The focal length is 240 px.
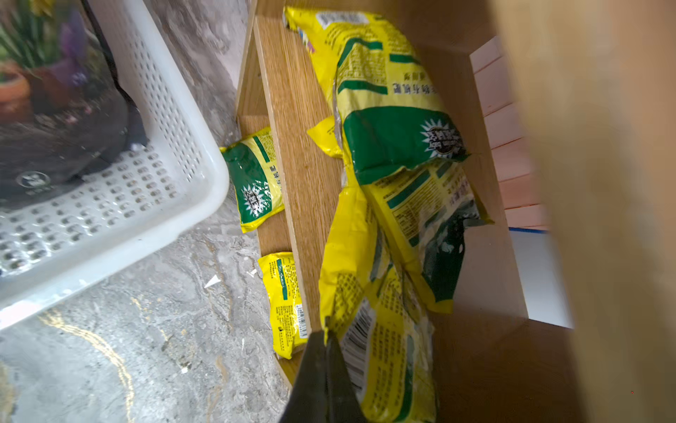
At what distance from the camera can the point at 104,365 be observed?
0.24 m

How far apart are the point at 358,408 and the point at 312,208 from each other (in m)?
0.13

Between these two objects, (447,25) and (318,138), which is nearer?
(318,138)

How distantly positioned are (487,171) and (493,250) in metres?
0.08

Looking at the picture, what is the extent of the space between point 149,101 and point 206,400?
324 millimetres

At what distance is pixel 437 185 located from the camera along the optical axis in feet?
0.62

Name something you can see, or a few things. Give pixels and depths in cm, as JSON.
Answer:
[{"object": "bottom tier", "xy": [275, 235], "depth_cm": 31.6}]

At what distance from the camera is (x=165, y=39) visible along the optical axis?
0.31m

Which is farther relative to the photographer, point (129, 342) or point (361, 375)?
point (129, 342)

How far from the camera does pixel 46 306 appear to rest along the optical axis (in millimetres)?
157

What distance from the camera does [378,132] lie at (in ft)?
0.52

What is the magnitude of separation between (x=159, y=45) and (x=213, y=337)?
290 millimetres

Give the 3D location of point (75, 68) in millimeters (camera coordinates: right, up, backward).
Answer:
(-184, 97, -174)

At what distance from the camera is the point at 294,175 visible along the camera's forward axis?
17.3 cm

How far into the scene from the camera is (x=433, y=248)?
18.5cm

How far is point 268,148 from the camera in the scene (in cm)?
30.4

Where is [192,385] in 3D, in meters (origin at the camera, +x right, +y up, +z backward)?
(-0.153, -0.189, -0.271)

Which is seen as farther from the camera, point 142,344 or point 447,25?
point 142,344
